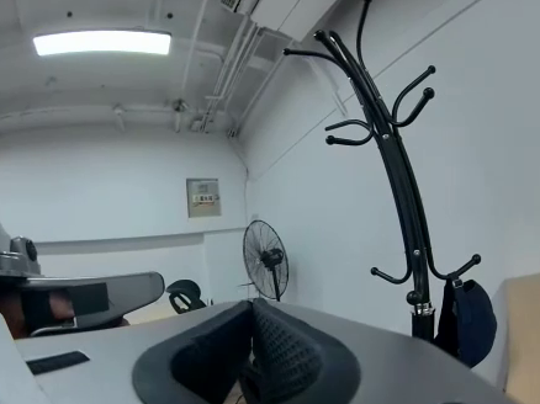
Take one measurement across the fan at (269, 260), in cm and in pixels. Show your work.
True span ≈ 43.7 cm
Endpoints: (246, 265), (286, 257)
Span in pixels = √((286 − 246)² + (265 − 257)²) = 41 px
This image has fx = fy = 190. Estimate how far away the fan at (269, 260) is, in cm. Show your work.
Distance = focal length × true span ÷ span in pixels = 190 × 43.7 ÷ 41 = 202.5 cm
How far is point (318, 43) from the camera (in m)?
1.48
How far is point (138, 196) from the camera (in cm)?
224.8
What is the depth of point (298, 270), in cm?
193.1
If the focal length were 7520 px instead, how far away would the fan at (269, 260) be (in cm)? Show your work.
Distance = focal length × true span ÷ span in pixels = 7520 × 43.7 ÷ 41 = 8015.2 cm
